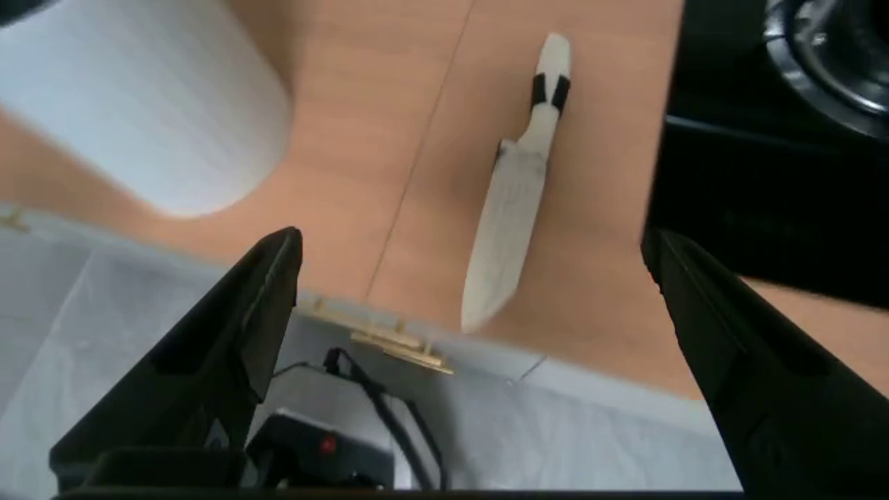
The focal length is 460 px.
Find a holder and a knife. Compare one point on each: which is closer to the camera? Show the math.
Holder: at (153, 113), depth ≈ 28.8 cm
Knife: at (514, 209), depth ≈ 36.4 cm
Comparison: 28.8 < 36.4
Closer to the camera: holder
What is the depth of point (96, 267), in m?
1.30
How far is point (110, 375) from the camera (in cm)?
123.7
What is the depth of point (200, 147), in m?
0.34
